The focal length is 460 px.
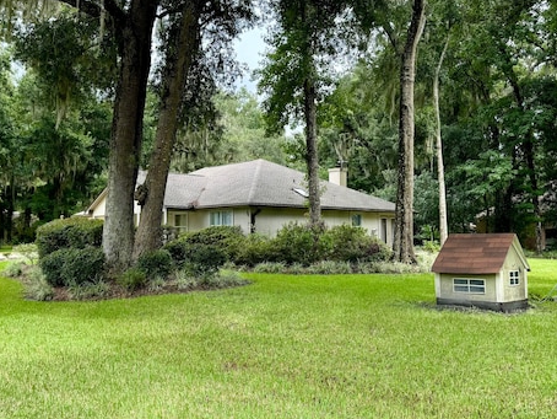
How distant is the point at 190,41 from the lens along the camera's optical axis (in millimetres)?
10635

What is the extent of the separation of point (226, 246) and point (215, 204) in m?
4.47

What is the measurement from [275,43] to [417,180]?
16658mm

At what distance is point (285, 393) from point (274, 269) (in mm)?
10873

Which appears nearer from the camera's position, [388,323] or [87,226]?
[388,323]

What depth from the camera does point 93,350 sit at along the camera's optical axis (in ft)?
17.2

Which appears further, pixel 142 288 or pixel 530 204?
pixel 530 204

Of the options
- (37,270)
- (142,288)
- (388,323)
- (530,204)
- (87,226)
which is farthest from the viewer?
(530,204)

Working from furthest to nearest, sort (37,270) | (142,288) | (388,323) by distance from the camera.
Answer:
1. (37,270)
2. (142,288)
3. (388,323)

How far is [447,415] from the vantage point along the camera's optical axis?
11.5 feet

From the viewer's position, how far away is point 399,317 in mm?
7350

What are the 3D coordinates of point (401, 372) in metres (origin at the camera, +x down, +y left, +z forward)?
(1.58, -1.18, 4.53)

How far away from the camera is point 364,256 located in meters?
15.3

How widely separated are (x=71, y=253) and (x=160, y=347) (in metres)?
5.93

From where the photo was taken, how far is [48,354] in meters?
5.04

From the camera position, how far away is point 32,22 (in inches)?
445

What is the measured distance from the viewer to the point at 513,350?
17.9 feet

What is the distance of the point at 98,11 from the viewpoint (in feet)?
35.0

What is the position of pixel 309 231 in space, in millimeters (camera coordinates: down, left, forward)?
(722, -996, 15119)

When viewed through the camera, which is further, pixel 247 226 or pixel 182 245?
pixel 247 226

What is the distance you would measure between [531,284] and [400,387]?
9457 millimetres

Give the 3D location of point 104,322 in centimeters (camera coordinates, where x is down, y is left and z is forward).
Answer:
(175, 269, 693)

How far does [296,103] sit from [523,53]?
14.8 metres
